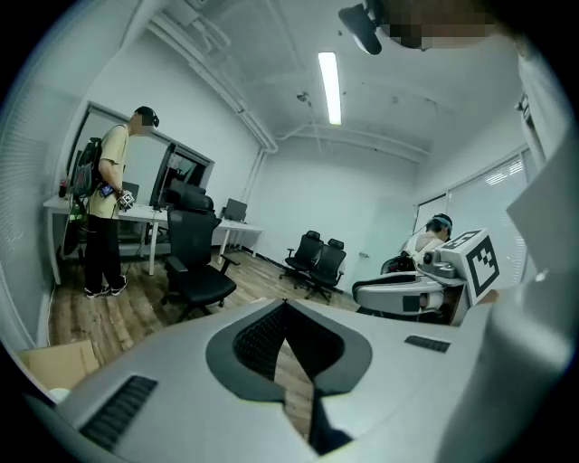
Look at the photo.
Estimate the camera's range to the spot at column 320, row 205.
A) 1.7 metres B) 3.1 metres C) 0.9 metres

B

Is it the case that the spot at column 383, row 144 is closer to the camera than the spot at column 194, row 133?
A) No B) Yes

A

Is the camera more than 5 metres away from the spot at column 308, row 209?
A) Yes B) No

B

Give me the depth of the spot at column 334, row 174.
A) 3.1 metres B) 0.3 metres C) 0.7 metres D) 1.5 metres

A

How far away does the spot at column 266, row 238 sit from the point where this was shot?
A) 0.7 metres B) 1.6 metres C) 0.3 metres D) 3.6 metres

D

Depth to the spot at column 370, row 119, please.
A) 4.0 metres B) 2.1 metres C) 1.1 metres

B

